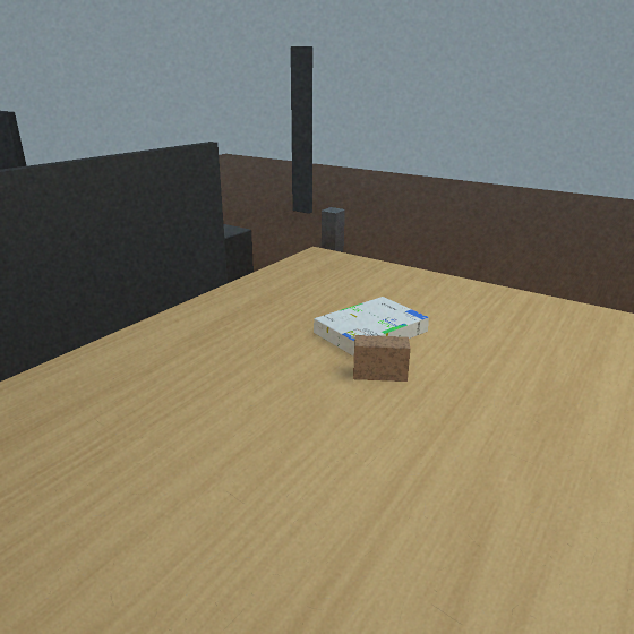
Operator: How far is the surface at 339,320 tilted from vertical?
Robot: 90°.
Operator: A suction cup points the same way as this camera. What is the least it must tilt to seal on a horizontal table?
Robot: 65°.
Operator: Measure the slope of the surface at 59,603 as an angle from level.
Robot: 0°.
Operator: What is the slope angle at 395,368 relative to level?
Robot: 90°.
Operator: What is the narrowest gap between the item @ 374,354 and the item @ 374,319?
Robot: 0.020 m.
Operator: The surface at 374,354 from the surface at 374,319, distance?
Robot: 0.110 m.
